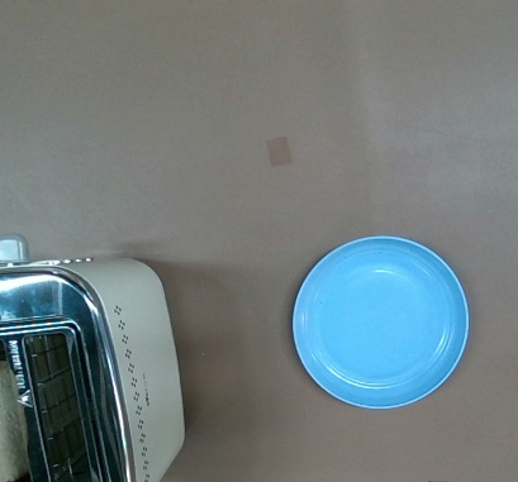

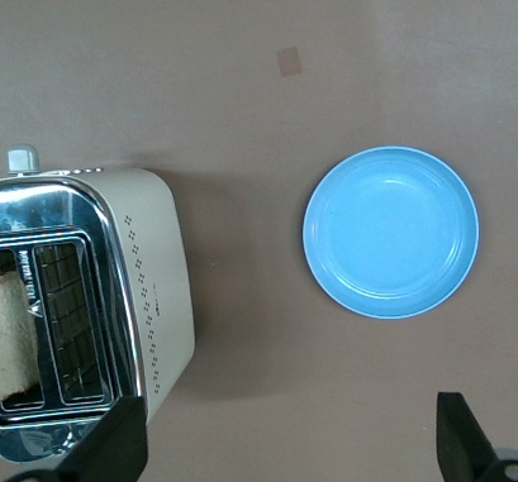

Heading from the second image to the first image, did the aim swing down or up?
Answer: up
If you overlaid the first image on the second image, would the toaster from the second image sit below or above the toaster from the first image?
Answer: above
